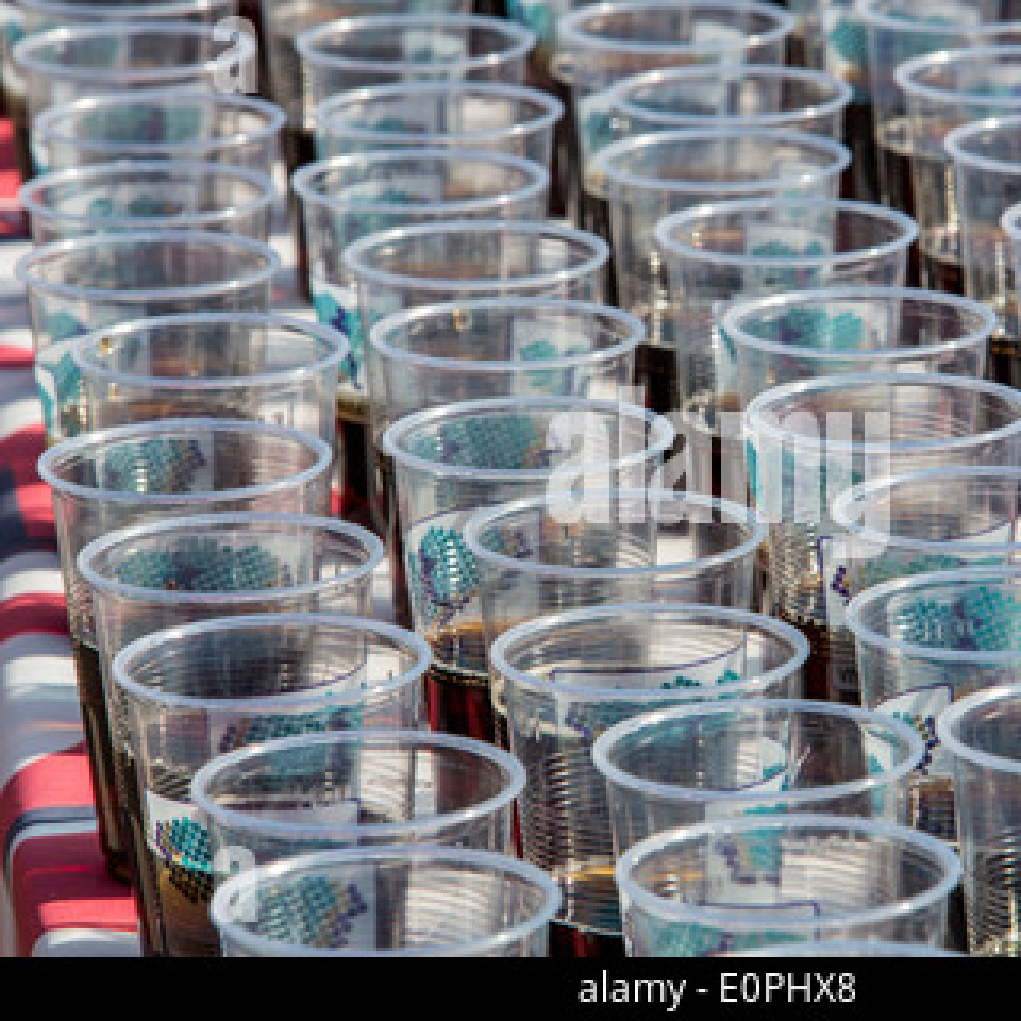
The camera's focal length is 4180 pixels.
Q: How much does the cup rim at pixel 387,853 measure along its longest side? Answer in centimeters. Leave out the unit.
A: 7.2
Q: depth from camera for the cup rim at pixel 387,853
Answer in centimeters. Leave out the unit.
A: 87.5
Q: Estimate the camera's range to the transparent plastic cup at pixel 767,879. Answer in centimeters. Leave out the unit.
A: 87.5
